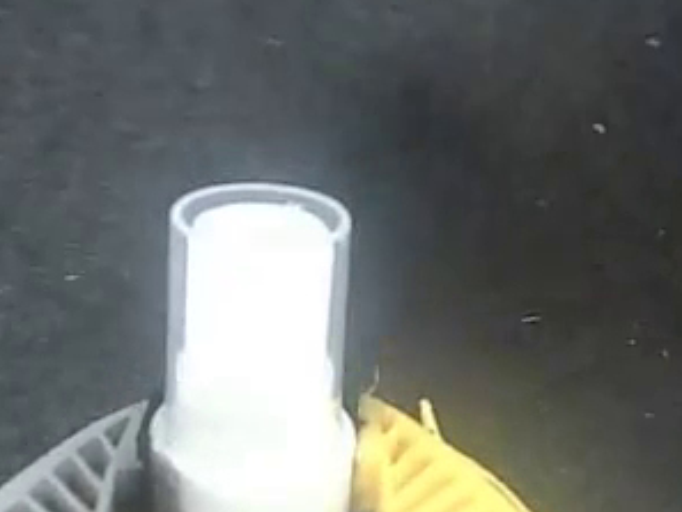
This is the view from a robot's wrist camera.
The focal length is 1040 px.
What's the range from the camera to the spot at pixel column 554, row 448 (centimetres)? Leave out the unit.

17.3

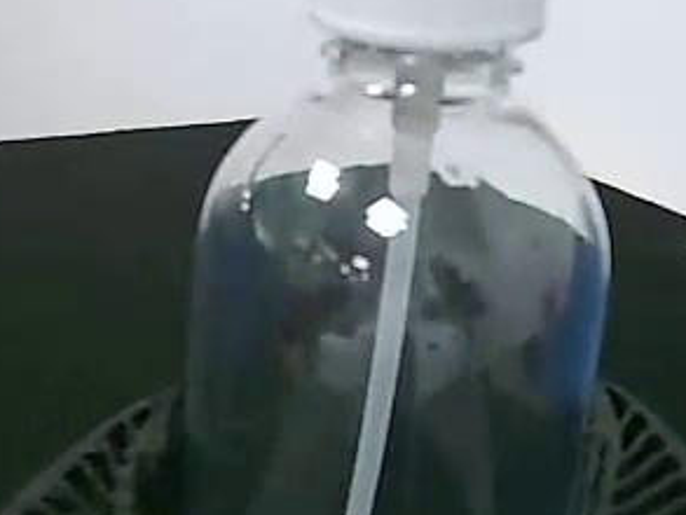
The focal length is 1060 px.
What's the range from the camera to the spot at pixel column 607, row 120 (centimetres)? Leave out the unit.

45.3

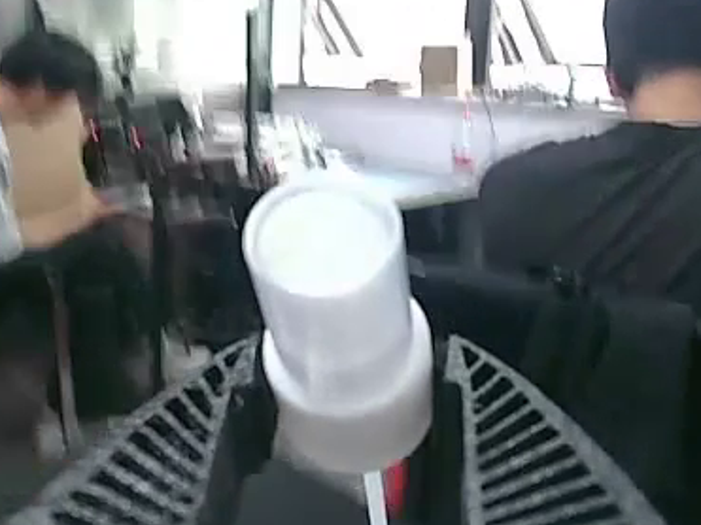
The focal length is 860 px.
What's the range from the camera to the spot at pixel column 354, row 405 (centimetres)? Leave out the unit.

11.8

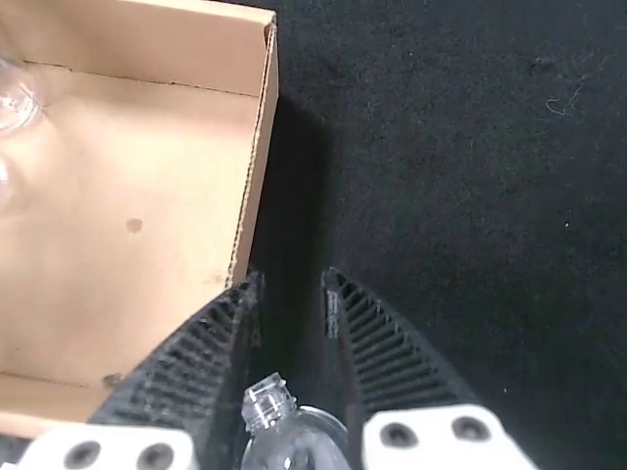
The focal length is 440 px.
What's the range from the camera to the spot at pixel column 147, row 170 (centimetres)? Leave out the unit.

19.3

